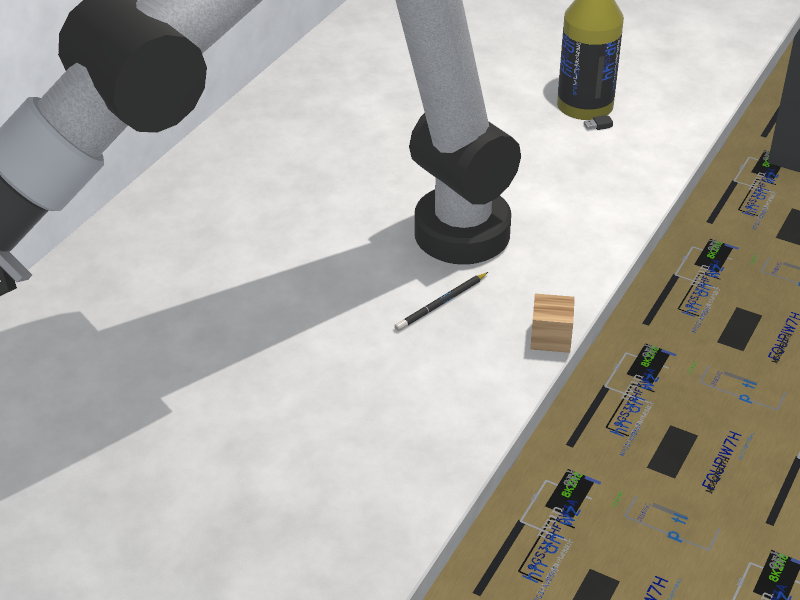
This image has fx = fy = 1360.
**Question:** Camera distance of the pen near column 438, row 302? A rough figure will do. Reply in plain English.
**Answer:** Seen from the camera, the pen near column 438, row 302 lies at a depth of 1.3m.

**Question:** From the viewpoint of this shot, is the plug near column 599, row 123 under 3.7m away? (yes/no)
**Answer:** Yes.

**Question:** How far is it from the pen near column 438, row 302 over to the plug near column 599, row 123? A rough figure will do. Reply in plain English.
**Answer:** As the crow flies, the pen near column 438, row 302 to the plug near column 599, row 123 is 0.4m.

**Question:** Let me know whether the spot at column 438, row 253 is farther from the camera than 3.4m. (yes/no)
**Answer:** No.

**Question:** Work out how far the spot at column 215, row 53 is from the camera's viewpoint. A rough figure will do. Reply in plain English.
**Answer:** Measured from the camera, the spot at column 215, row 53 is 1.9m away.

